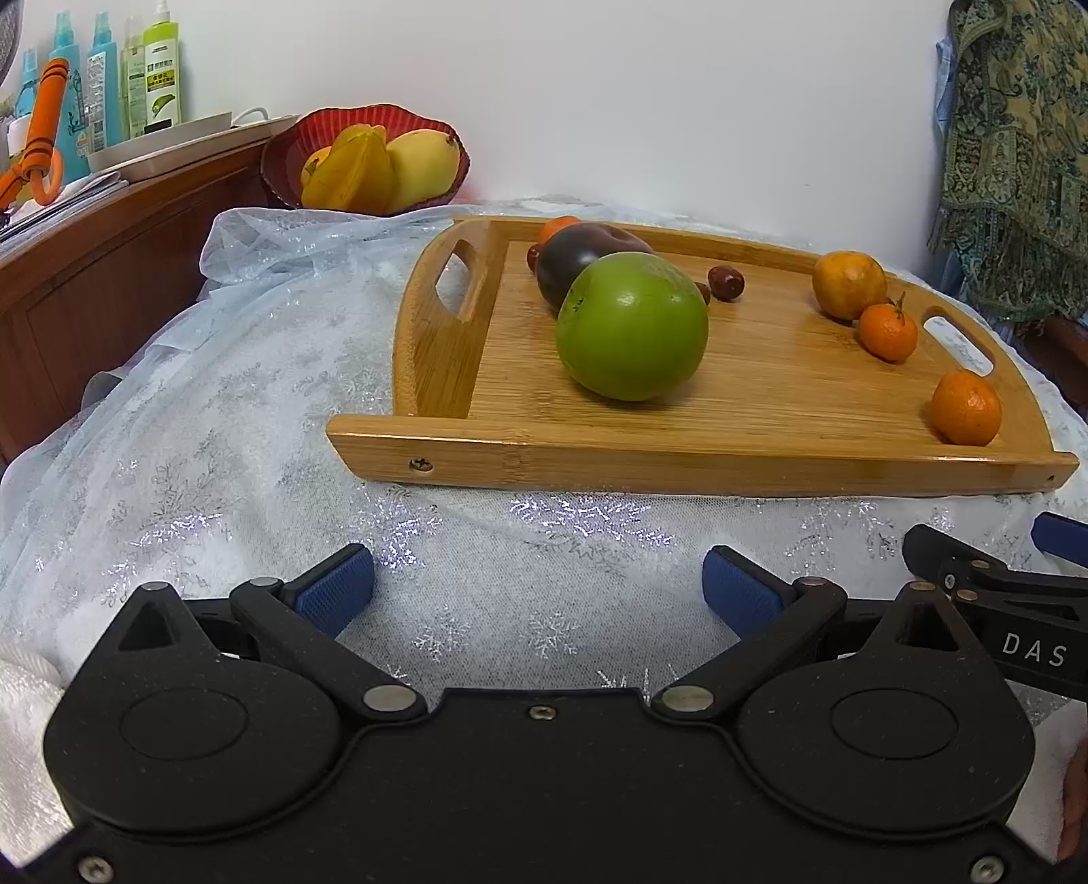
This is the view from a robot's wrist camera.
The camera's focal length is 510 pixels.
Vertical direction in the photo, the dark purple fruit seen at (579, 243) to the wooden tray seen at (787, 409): down.
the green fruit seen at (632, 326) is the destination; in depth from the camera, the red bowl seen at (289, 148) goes closer
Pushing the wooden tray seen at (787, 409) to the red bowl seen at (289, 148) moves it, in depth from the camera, farther
